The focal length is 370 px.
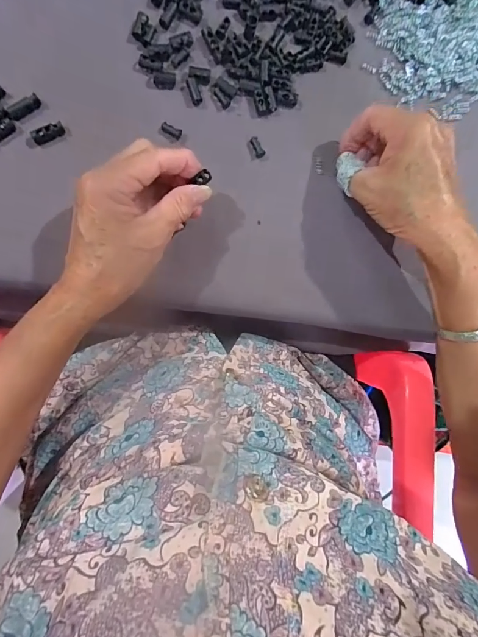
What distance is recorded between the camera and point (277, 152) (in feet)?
1.04

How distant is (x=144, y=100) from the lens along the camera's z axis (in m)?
0.30

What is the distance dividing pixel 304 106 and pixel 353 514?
12.38 inches

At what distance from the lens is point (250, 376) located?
32.2 cm

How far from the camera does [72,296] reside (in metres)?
0.24

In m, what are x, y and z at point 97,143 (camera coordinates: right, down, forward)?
(-0.113, -0.140, 0.296)

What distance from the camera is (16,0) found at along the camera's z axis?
0.29m

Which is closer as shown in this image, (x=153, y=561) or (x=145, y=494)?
(x=153, y=561)

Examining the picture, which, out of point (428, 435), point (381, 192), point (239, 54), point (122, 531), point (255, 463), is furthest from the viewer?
point (428, 435)

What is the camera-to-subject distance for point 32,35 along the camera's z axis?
288mm

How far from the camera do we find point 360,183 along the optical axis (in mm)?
283

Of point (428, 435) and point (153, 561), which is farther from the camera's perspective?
point (428, 435)

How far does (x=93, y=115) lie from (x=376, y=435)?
0.42 m

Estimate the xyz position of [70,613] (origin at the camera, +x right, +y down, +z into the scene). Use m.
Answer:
(-0.069, 0.121, 0.152)

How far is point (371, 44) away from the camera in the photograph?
1.087 ft

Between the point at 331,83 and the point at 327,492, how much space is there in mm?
328

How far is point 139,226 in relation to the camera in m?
0.24

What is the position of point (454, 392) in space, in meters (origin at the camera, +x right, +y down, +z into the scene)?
(0.177, 0.061, 0.304)

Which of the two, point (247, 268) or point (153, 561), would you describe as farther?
point (247, 268)

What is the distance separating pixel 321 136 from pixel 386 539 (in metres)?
0.30

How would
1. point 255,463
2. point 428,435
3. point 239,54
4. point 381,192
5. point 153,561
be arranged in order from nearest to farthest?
point 153,561 < point 255,463 < point 381,192 < point 239,54 < point 428,435

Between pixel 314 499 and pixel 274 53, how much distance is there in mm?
341

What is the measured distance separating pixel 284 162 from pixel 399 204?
106 millimetres
